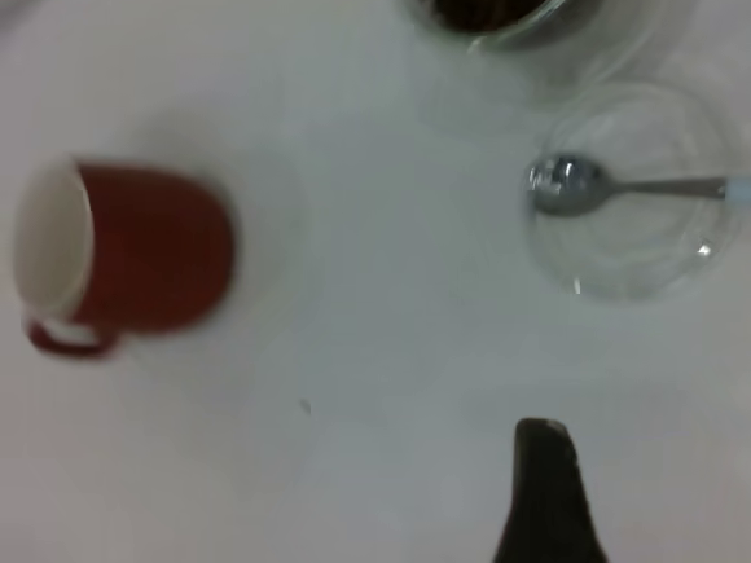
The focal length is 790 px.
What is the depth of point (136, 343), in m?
0.495
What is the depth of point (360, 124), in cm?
40.2
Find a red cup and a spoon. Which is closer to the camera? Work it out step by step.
Red cup: at (124, 249), depth ≈ 38.2 cm
Spoon: at (567, 187), depth ≈ 33.1 cm
Depths: 33.1 < 38.2
Closer to the camera: spoon
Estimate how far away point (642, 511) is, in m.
0.300
